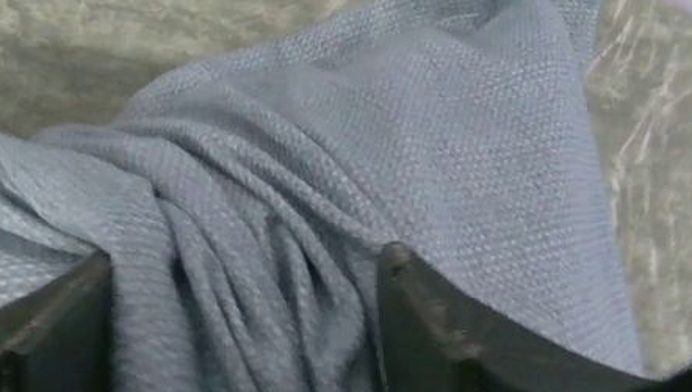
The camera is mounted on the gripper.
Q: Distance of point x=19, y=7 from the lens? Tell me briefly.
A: 33.1 cm.
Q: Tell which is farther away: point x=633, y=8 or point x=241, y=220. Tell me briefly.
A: That's point x=633, y=8.
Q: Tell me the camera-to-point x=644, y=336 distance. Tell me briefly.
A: I'd say 43.3 cm.
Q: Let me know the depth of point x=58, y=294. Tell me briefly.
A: The depth is 10.4 cm.
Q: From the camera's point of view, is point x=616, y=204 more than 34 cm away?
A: yep
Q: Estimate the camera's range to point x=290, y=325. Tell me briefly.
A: It's 14.4 cm away.
